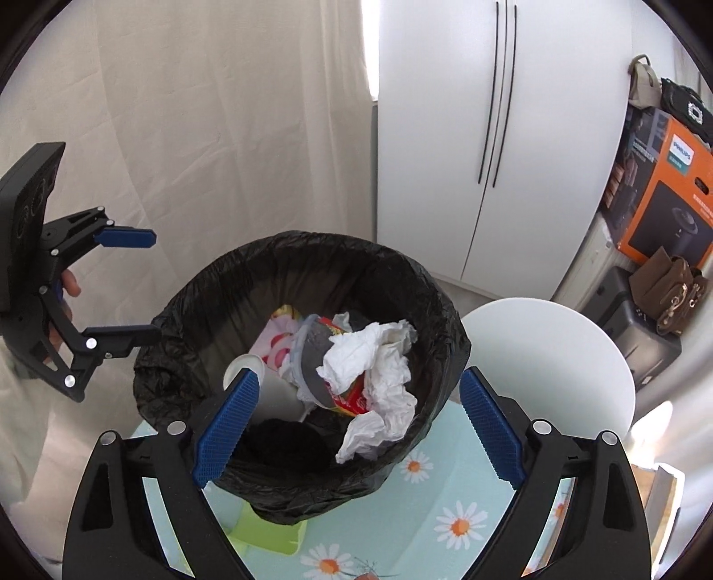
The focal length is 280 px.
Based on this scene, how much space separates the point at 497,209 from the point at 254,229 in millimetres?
942

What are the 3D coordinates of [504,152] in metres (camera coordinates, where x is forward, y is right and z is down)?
(0.826, 0.565, -0.549)

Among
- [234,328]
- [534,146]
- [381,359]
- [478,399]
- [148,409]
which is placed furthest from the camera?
[534,146]

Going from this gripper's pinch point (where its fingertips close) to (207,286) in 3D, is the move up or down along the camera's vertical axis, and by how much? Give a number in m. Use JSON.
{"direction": "up", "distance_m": 0.047}

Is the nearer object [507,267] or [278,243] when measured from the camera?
[278,243]

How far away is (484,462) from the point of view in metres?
0.267

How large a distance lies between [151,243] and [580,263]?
4.393 feet

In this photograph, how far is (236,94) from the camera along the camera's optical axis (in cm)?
44.0

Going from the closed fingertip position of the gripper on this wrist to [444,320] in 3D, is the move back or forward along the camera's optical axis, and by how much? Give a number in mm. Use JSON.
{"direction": "forward", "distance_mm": 60}

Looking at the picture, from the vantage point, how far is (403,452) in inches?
5.44

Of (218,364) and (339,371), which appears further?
(218,364)

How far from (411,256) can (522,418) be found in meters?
1.418

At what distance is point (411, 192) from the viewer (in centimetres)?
118.0

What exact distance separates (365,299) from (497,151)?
934 mm

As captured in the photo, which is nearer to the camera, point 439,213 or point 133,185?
point 133,185

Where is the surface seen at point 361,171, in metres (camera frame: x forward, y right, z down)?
(1.080, 0.023, -0.533)

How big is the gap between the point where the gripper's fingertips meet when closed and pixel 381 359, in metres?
0.085

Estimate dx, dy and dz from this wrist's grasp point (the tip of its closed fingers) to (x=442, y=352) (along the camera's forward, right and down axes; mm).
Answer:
(50, 58, 1)

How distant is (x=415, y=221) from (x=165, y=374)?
127.0cm

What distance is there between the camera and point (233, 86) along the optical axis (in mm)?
423

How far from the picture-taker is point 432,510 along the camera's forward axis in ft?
0.773

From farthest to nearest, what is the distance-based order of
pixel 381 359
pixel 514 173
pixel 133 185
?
1. pixel 514 173
2. pixel 133 185
3. pixel 381 359

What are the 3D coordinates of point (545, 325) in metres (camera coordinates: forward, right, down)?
(0.341, 0.286, 0.042)

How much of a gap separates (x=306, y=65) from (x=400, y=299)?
2.383 ft

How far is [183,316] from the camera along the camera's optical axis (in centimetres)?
21.7

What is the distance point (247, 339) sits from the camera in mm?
302

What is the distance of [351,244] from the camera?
0.855 feet
